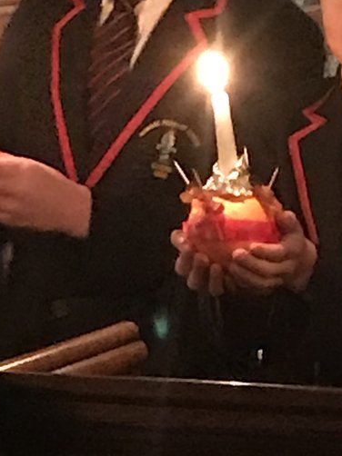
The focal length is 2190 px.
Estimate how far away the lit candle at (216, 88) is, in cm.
191.6
